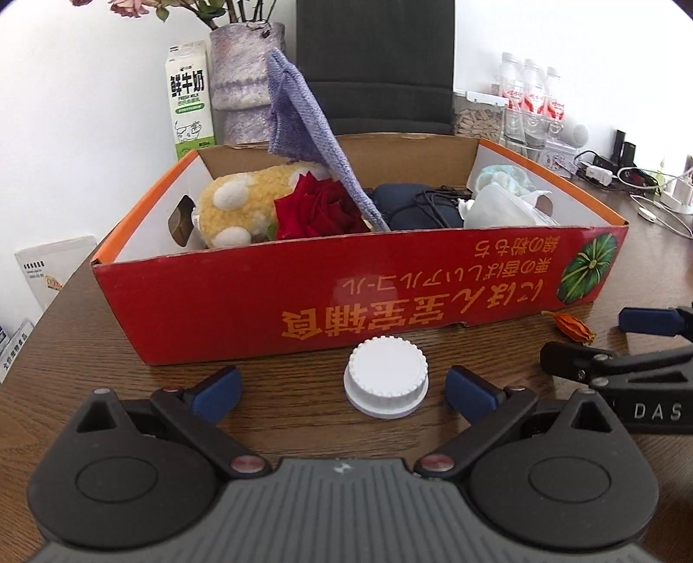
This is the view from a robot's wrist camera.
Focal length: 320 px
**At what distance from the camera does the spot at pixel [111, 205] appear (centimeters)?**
The spot at pixel [111, 205] sits 61.6 centimetres from the camera.

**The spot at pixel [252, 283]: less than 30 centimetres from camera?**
yes

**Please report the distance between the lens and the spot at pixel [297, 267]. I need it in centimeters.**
Measured from the camera, the spot at pixel [297, 267] is 13.2 centimetres away.

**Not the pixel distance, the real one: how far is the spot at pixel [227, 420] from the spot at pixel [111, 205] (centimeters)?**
From the spot at pixel [227, 420] to the spot at pixel [111, 205] it is 74.4 centimetres.

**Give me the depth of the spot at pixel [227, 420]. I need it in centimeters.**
The camera is separated from the spot at pixel [227, 420] by 13.8 centimetres.

